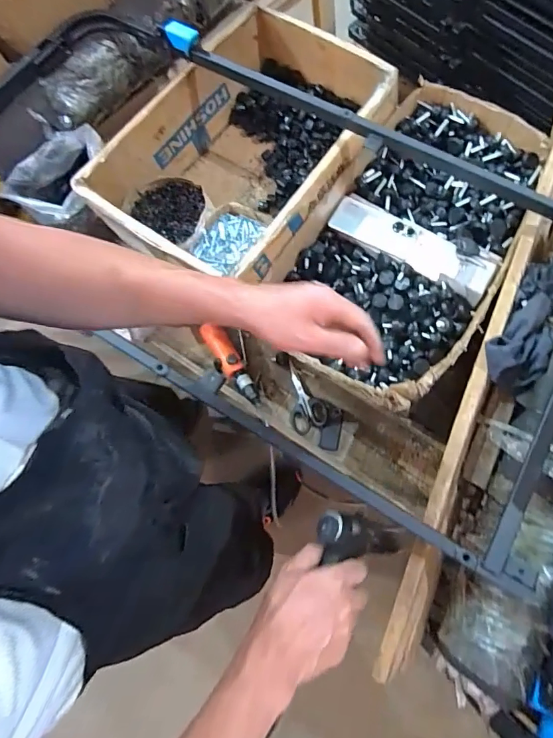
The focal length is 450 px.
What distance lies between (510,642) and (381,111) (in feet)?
2.617

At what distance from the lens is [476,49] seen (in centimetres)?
115.0

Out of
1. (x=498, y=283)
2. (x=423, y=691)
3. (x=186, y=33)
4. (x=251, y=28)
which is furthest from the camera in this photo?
(x=423, y=691)

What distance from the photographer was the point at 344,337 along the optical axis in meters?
0.462

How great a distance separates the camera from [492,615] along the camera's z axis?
0.525 metres

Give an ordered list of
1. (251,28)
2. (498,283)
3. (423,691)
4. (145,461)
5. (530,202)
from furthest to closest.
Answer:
(423,691) > (251,28) > (498,283) > (530,202) > (145,461)

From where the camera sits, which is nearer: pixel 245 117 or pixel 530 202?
pixel 530 202

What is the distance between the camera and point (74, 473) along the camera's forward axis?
38.1cm

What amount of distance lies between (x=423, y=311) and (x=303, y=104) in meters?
0.403

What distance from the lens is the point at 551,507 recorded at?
52.0cm

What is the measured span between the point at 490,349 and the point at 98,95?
0.853 m

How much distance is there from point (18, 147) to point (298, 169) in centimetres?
49.7

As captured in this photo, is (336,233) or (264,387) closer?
(336,233)

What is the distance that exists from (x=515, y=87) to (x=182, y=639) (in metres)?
1.800

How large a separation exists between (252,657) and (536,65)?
58.27 inches

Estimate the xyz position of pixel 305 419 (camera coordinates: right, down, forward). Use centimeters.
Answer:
(6.8, 7.7, 83.6)

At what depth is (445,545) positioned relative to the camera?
508 mm

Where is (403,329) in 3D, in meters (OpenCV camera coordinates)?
(0.226, -0.076, 0.733)

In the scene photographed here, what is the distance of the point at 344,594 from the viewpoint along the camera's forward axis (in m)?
0.520

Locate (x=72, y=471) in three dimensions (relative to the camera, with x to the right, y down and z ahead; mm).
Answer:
(-139, 66, 378)

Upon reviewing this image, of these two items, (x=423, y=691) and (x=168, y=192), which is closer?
(x=168, y=192)

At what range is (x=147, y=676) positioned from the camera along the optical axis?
4.139ft

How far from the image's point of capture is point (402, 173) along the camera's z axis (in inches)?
31.06
